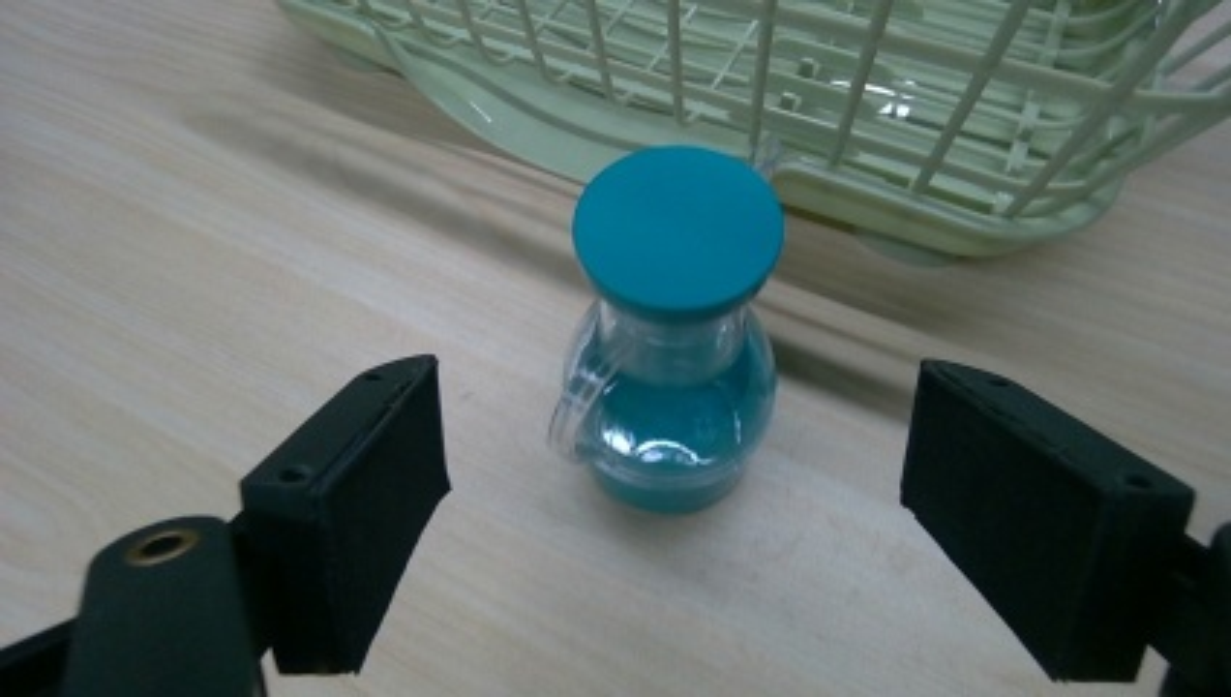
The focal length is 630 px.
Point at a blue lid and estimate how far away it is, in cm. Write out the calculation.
Pixel: (677, 219)
Edges: (573, 230), (782, 230)
Size in the image = 782 − 573 = 209 px
Physical size ≈ 4.2 cm
Distance from the camera = focal length × physical size / size in the image = 630 × 4.2 / 209 = 12.7 cm
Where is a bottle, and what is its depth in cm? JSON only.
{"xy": [660, 419], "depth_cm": 16.0}
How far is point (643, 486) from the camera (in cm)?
18.7
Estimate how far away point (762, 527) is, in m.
0.214
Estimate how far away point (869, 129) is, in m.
0.263
